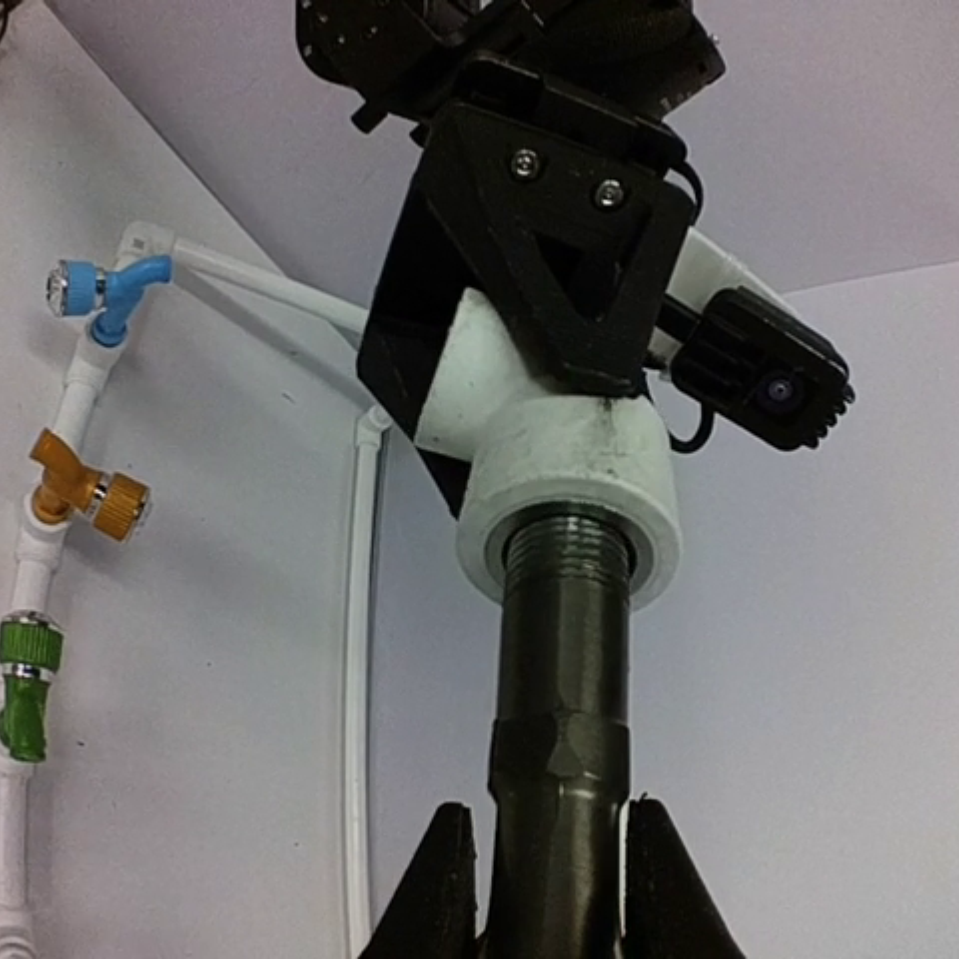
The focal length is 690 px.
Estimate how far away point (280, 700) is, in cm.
63.4
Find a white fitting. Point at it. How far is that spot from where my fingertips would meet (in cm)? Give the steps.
Where the fingertips would meet: at (567, 825), depth ≈ 9.4 cm
White fitting: at (588, 450), depth ≈ 10.7 cm
Forward = object depth - fingertip depth = 10.7 - 9.4 = 1.3 cm
Right of the fingertips ≈ 0.3 cm
Down from the fingertips ≈ -5.6 cm
Distance = sqrt(forward^2 + right^2 + down^2) = sqrt(1.3^2 + 0.3^2 + (-5.6)^2) = 5.8 cm
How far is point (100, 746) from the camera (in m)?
0.419
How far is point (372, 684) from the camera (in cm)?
81.7
